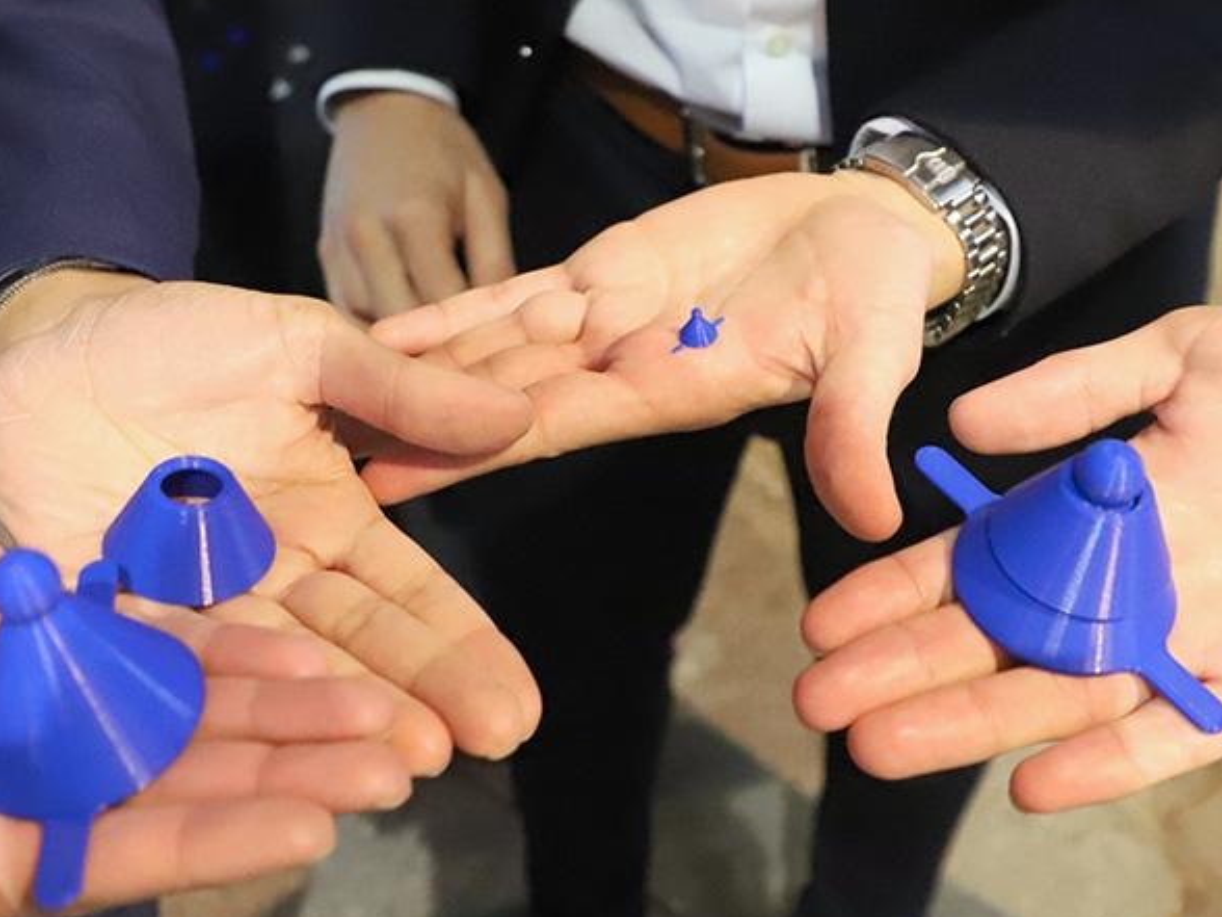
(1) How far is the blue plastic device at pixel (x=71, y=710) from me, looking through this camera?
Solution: ~17.7 inches
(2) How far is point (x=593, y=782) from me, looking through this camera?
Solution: ~31.4 inches
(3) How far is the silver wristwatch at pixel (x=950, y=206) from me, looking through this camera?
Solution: ~22.6 inches
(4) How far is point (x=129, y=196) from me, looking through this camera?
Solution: ~22.5 inches
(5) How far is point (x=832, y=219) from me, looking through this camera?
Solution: ~21.8 inches
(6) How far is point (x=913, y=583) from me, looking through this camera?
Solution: ~20.4 inches
